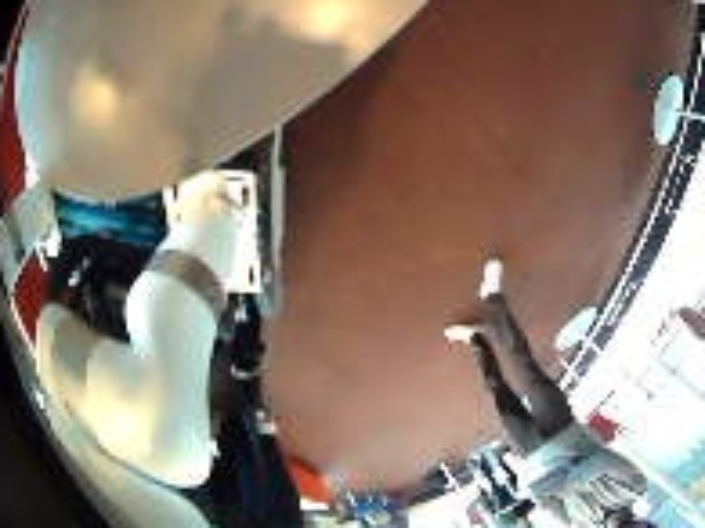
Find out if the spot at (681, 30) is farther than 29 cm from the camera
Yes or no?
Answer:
Yes
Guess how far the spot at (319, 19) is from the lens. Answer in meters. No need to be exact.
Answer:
0.20 m
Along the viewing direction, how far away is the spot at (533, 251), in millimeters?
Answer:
1423 mm
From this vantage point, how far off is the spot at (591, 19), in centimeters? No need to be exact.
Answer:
61 cm
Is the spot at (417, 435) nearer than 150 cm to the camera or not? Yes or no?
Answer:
No
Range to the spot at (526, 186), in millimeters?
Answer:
1160 mm
